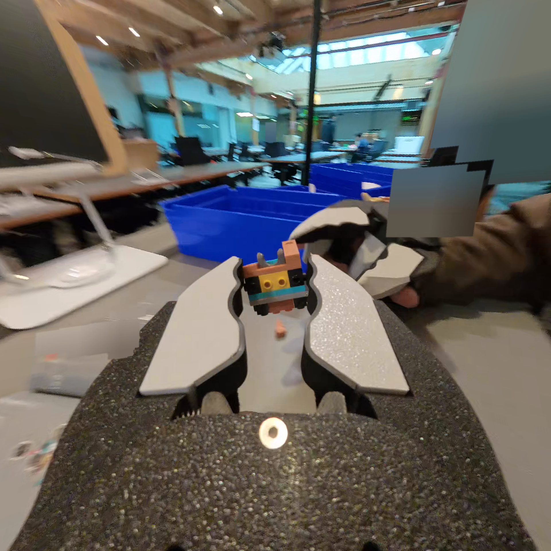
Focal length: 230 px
**Question:** In this photo, does the spot at column 28, row 149 lie less than 20 centimeters from the point the shot was taken from?
(A) No
(B) Yes
**Answer:** (A) No

**Question:** Based on this photo, what's the distance between the spot at column 43, row 406 and the spot at column 474, row 399?
(A) 36.0 centimeters
(B) 20.8 centimeters
(C) 62.3 centimeters
**Answer:** (A) 36.0 centimeters

**Question:** I want to know how far the spot at column 23, row 417 is from the camera.
(A) 28.8 centimeters
(B) 17.1 centimeters
**Answer:** (B) 17.1 centimeters

**Question:** Camera distance of the spot at column 474, row 399?
(A) 20.6 centimeters
(B) 12.7 centimeters
**Answer:** (A) 20.6 centimeters

